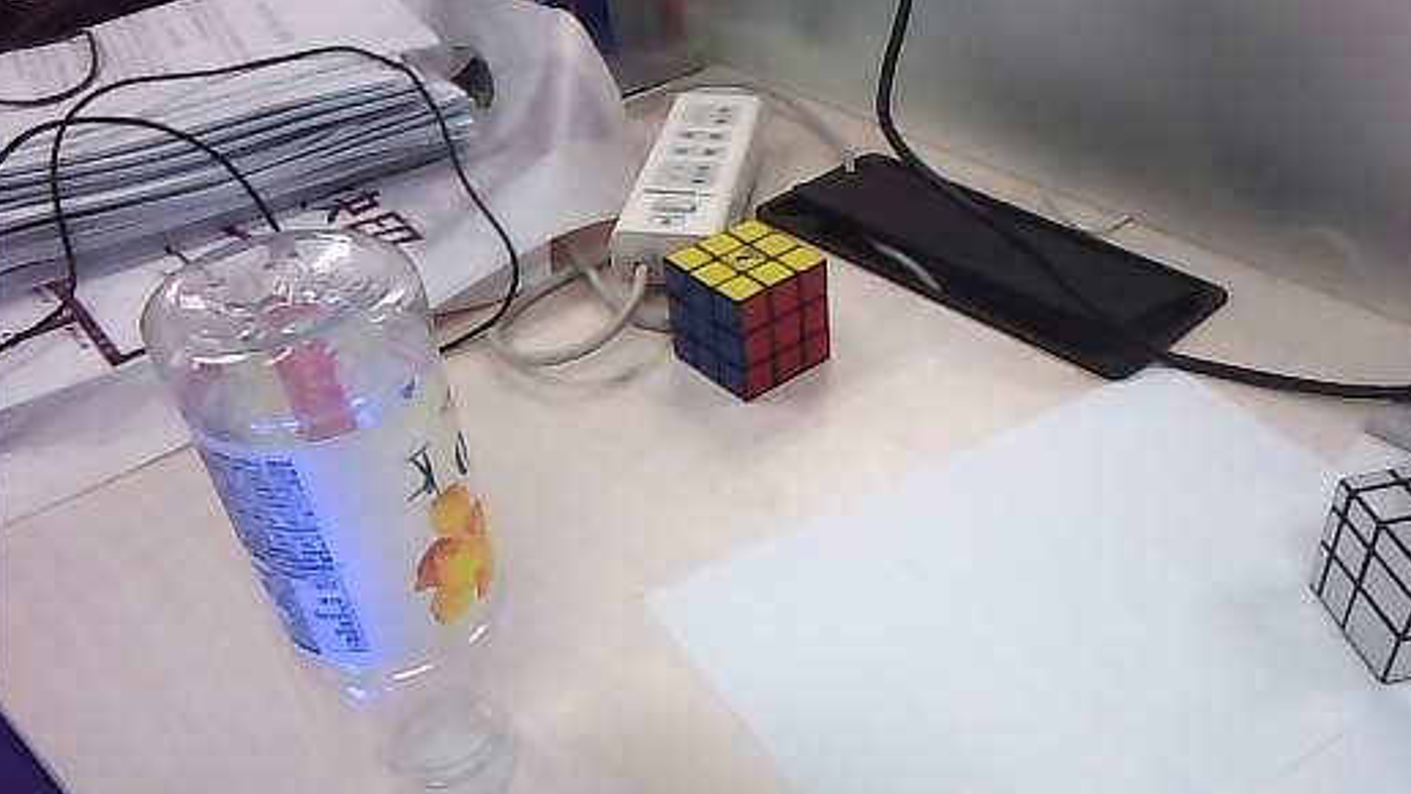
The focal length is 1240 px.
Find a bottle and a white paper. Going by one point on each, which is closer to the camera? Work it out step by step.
Bottle: pixel (339, 495), depth ≈ 31.4 cm
White paper: pixel (1041, 648), depth ≈ 48.9 cm
Compare the depths: 31.4 < 48.9
Answer: bottle
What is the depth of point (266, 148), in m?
0.669
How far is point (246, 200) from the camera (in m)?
0.674
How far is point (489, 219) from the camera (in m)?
0.652
